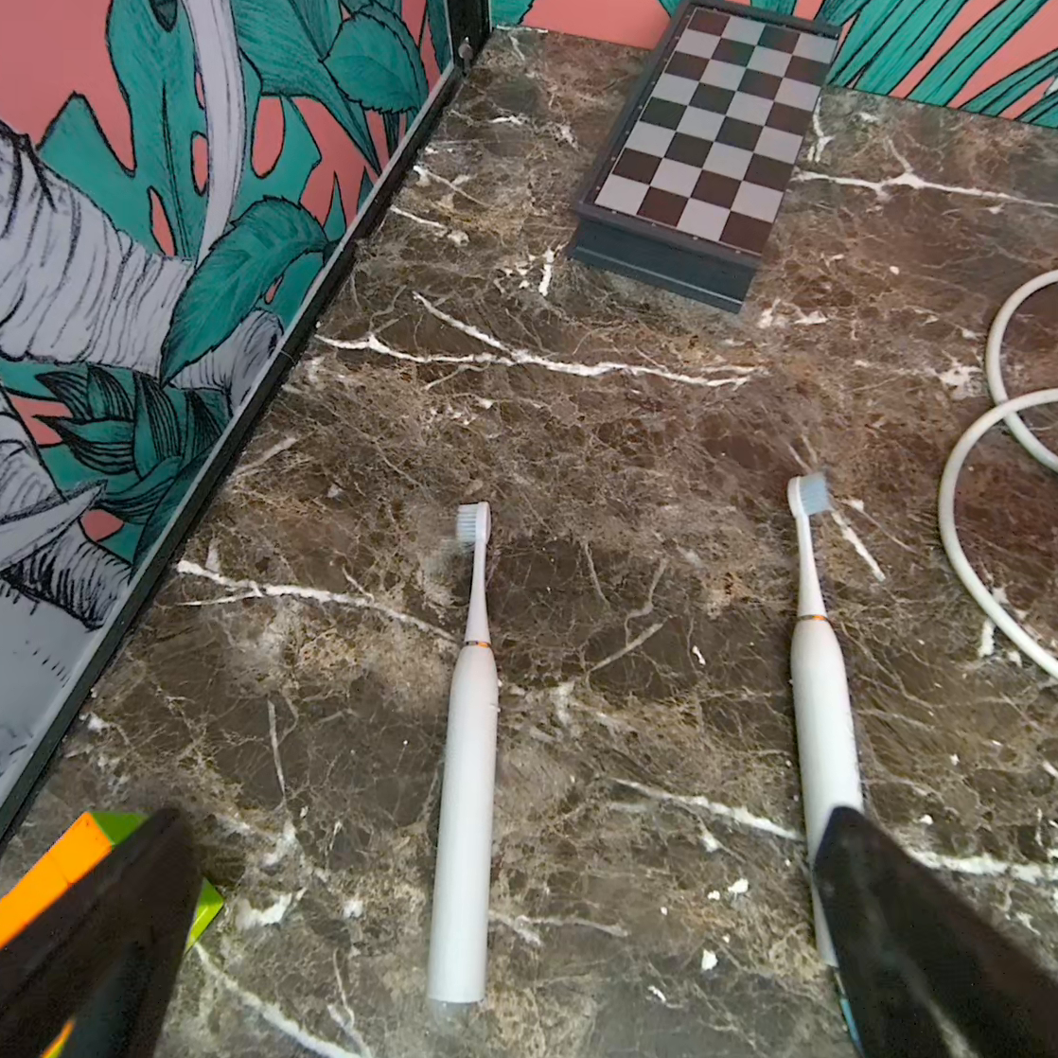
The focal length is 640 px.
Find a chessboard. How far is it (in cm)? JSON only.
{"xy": [678, 206], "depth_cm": 41.4}
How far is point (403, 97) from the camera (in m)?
0.558
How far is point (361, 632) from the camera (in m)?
0.343
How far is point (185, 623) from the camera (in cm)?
35.0
